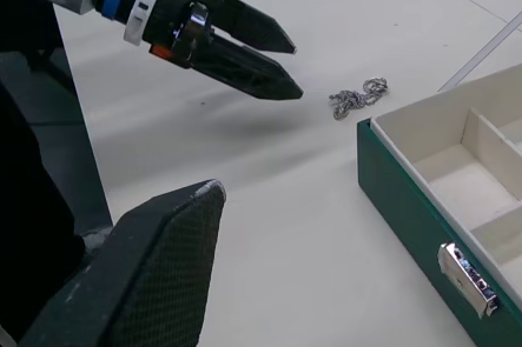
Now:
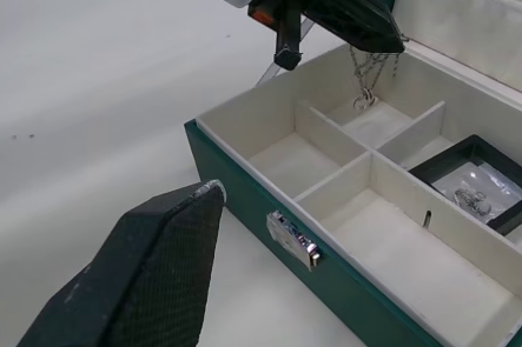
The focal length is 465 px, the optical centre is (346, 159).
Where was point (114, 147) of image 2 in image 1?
[277, 128]
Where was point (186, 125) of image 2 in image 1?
[359, 124]
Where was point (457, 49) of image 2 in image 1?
out of view
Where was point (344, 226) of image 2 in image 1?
[509, 263]
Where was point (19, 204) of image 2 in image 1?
[188, 169]
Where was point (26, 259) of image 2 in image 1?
hidden
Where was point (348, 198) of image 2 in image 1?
[517, 232]
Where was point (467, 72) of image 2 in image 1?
out of view
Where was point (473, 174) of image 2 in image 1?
out of view
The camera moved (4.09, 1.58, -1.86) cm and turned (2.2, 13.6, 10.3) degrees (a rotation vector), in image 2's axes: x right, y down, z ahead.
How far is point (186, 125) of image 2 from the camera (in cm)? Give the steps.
Match in image 1: (359, 124)
Lens distortion: small
Without the rotation = (359, 124) rotated by (-2.2, -13.6, -10.3) degrees = (243, 150)
Disparity in x = 243 - 186 = 57 px
Pixels from centre = 243 - 346 = -103 px
Depth = (focal length * move right - pixels from centre * move ahead) / disparity = (465 * 4.09 - (-103) * (-1.86)) / 57 = (1901.85 - 191.58) / 57 = 1710.27 / 57 = 30.0 cm
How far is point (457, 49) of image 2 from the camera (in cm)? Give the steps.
Match in image 1: out of view, so can't triangulate
Depth by eye ≈ 34.7 cm
